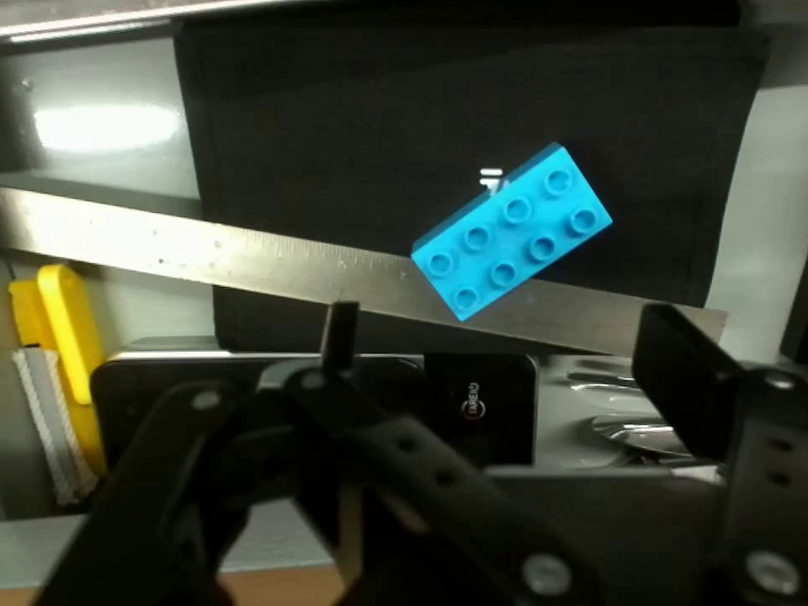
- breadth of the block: 1.5 inches
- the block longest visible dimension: 2.7 inches
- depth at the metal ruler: 9.7 inches
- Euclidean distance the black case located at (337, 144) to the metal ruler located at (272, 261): 2.1 inches
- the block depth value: 9.2 inches
